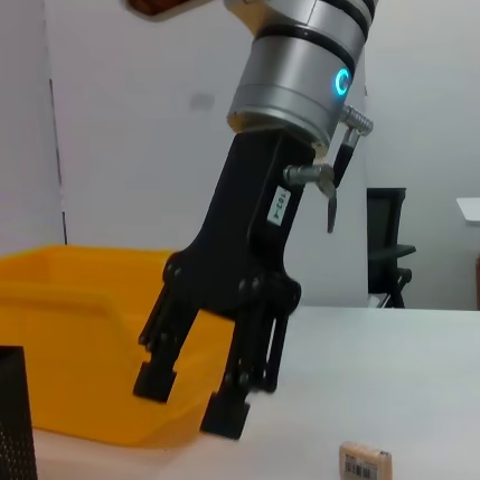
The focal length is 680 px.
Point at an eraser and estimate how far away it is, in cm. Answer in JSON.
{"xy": [366, 467], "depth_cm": 42.2}
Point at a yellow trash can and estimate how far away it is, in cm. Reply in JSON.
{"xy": [73, 304], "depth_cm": 47.4}
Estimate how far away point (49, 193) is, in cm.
87.6
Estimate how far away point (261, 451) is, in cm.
47.9
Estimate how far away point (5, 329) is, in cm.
51.3
